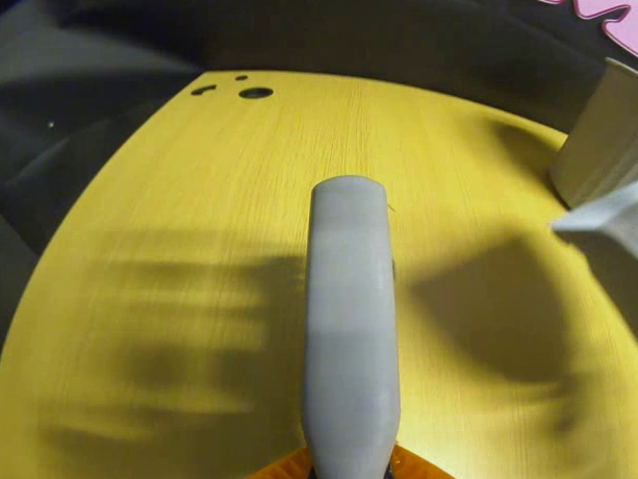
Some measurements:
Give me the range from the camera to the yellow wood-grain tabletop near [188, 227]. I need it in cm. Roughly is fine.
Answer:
approximately 30 cm
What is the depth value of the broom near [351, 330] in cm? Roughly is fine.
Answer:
approximately 11 cm
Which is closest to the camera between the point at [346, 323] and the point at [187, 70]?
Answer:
the point at [346, 323]
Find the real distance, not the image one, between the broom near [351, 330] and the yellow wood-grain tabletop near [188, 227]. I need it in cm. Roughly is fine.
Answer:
approximately 24 cm
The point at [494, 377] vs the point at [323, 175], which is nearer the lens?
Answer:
the point at [494, 377]
